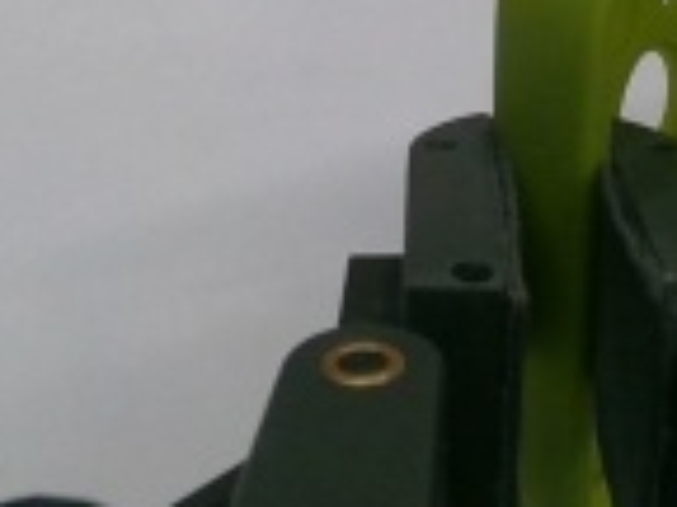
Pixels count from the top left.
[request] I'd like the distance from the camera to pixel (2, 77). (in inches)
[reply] The range from the camera to pixel (2, 77) is 11.7 inches.
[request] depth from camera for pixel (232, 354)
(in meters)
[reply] Measured from the camera, pixel (232, 354) is 0.235 meters away.
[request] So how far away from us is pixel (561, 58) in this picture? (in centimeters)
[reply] The depth of pixel (561, 58) is 8.6 centimeters.
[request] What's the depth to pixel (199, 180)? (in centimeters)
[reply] Pixel (199, 180) has a depth from the camera of 27.3 centimeters.
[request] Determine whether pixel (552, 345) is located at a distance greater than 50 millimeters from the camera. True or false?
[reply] true
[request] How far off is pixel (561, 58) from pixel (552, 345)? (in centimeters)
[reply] A string stretched from pixel (552, 345) to pixel (561, 58) would measure 2.7 centimeters.
